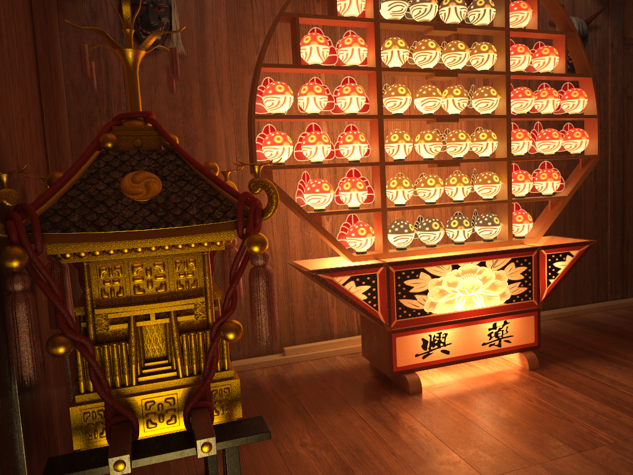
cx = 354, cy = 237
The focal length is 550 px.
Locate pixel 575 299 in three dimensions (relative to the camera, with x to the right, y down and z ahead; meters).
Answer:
(1.58, 0.45, 3.92)

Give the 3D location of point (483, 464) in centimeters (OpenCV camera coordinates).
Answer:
(45, 79, 191)

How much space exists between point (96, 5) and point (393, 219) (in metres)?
1.94

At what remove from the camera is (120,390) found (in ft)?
4.19

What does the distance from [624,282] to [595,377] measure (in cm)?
169

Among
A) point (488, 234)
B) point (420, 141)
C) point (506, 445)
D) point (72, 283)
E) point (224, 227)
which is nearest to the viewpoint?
point (224, 227)

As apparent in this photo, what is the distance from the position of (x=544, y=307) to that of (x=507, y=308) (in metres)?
1.18

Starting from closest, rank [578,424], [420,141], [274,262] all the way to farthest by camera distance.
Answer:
[578,424] → [420,141] → [274,262]

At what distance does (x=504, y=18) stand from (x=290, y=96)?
3.98 ft

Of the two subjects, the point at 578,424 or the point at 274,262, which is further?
the point at 274,262

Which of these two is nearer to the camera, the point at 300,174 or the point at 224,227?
the point at 224,227

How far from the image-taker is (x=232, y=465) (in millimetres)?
1225

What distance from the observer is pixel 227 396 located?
53.3 inches

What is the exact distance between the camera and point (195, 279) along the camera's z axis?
1354 millimetres

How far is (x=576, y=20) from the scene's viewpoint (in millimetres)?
3625

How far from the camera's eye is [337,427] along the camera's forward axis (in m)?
2.24

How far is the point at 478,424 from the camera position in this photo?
221cm

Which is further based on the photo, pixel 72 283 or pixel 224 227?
pixel 72 283

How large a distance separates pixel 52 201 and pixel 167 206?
236mm

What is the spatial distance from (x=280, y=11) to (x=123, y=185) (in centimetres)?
145

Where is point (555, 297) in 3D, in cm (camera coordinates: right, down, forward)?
(141, 42, 385)

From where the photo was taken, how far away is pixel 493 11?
9.04 feet

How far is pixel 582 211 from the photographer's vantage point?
3.88 meters
